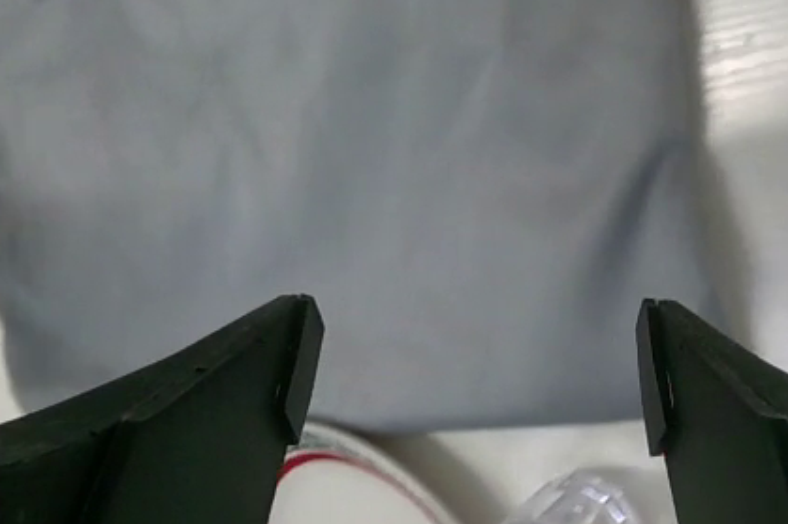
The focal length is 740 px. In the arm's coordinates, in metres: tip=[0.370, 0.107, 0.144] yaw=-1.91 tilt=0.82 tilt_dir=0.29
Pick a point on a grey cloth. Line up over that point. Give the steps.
Grey cloth: pixel (247, 38)
Going straight down, the gripper lands at: (681, 207)
Error right in the picture ≈ -0.200 m
Error up in the picture ≈ 0.055 m
Picture right, in the arm's axes = (cos(yaw), sin(yaw)) = (cos(-1.91), sin(-1.91)) = (-0.333, -0.943)
Picture up, in the arm's axes = (-sin(yaw), cos(yaw)) = (0.943, -0.333)
Move = error right * picture right + error up * picture up = -0.200 * (-0.333, -0.943) + 0.055 * (0.943, -0.333) = (0.118, 0.170) m
Goal = tip + move = (0.370, 0.107) + (0.118, 0.170) = (0.488, 0.277) m
Distance to move = sqrt(0.118^2 + 0.170^2) = 0.207 m
Lined up to begin with (within 0.02 m)? 0.207 >= 0.02, so no
